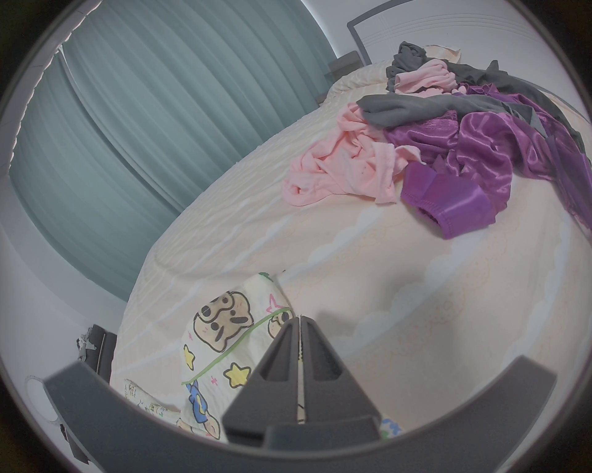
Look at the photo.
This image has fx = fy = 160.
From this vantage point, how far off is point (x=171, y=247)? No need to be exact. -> 49 cm
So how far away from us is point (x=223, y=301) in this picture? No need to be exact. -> 12 cm
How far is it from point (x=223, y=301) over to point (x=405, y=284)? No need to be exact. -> 13 cm
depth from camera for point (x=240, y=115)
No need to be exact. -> 93 cm
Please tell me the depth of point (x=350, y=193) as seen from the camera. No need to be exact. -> 16 cm
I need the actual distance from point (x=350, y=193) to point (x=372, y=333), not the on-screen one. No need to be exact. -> 13 cm
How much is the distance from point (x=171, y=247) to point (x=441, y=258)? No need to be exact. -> 68 cm
